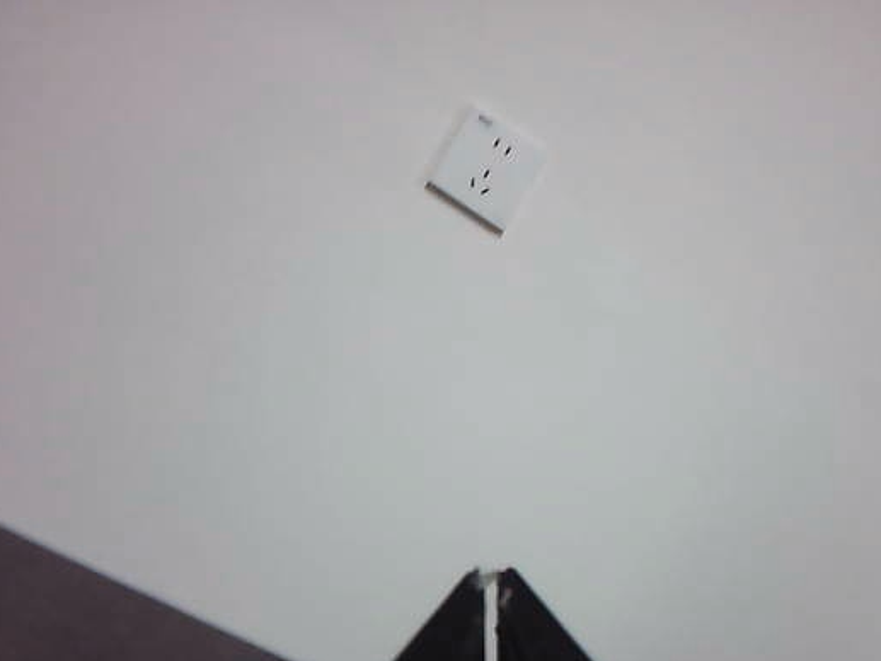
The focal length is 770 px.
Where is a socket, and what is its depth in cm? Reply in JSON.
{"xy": [488, 166], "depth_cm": 72.6}
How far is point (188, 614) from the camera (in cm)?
74.2
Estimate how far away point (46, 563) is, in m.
0.683
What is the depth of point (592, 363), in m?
0.777
